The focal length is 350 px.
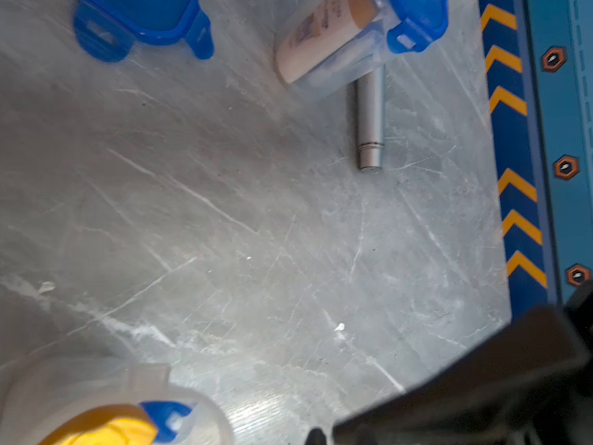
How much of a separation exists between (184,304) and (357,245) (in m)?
0.198

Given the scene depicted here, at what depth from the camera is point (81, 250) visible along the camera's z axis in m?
0.243

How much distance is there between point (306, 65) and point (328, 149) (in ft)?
0.276

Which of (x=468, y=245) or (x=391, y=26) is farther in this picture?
(x=468, y=245)

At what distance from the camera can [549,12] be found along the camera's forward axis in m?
0.642

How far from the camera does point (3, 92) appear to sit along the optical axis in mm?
233

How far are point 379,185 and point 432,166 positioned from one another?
0.450ft

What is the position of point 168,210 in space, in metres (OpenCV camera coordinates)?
(-0.093, -0.007, 0.278)

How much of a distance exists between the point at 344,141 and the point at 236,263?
0.187 metres

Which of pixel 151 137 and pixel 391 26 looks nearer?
pixel 391 26

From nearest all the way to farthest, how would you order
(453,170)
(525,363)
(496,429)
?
1. (525,363)
2. (496,429)
3. (453,170)

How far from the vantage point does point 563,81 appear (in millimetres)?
621

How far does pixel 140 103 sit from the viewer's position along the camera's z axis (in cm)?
27.7

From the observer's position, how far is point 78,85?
25.6 cm

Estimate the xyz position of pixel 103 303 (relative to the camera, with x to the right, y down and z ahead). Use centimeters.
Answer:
(-12.4, 5.1, 24.5)

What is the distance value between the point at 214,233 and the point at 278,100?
0.141 metres

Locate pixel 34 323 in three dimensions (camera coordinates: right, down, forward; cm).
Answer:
(-15.2, 5.7, 22.4)

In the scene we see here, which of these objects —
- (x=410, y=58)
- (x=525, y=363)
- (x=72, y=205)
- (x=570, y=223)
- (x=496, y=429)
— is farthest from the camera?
(x=570, y=223)

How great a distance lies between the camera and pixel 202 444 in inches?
10.54

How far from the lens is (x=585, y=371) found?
0.286ft

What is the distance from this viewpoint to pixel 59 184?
0.241m

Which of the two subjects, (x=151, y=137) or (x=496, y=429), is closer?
(x=496, y=429)

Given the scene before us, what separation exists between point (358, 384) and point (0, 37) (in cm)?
38.4
